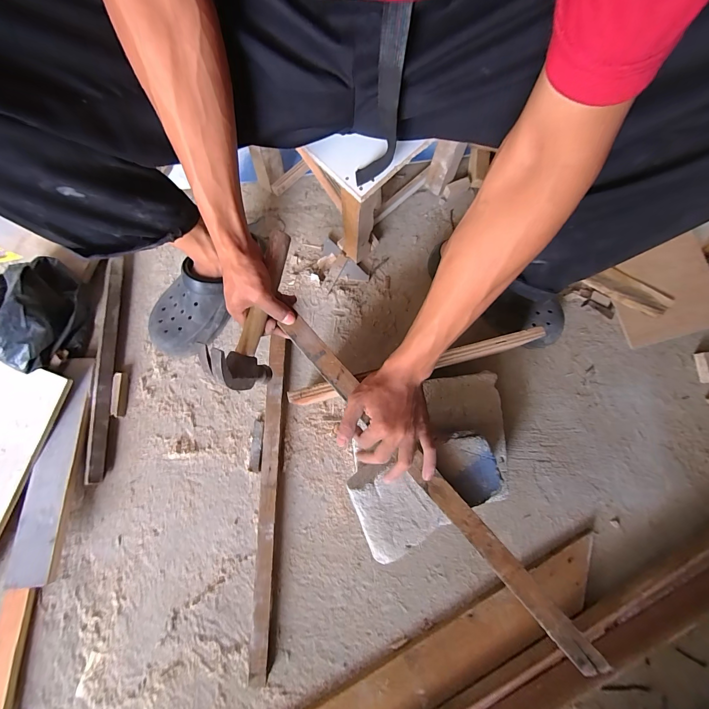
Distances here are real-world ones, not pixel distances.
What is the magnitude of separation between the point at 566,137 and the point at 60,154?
43.1 cm

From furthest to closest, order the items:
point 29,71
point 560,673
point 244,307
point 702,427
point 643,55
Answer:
point 702,427
point 560,673
point 244,307
point 29,71
point 643,55

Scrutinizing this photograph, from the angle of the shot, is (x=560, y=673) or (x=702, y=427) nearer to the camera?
(x=560, y=673)

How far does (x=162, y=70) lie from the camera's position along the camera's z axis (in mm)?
273

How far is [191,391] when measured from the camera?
59.6 centimetres

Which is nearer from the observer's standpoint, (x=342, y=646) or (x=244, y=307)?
(x=244, y=307)

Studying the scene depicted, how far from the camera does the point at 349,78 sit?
13.09 inches

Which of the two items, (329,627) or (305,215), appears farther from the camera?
(305,215)

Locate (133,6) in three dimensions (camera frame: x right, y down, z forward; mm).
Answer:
(-171, -269, 246)

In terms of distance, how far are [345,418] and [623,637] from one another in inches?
23.00

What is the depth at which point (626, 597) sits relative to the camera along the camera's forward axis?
49.5 centimetres

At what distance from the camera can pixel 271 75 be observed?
1.087ft

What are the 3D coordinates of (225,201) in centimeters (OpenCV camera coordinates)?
(-14.2, -16.8, 35.1)

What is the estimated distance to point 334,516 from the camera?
55.4 cm

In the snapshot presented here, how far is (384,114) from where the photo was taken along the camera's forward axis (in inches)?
13.97

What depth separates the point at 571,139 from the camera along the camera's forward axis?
216 mm

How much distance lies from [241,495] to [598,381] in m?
0.691

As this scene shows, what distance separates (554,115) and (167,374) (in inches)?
25.70

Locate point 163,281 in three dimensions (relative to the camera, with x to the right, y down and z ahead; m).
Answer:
(-0.384, -0.147, 0.642)

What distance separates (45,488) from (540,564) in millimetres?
829

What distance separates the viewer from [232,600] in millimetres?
524

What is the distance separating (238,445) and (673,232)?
2.139 feet

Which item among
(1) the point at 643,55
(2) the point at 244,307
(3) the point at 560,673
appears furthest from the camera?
(3) the point at 560,673
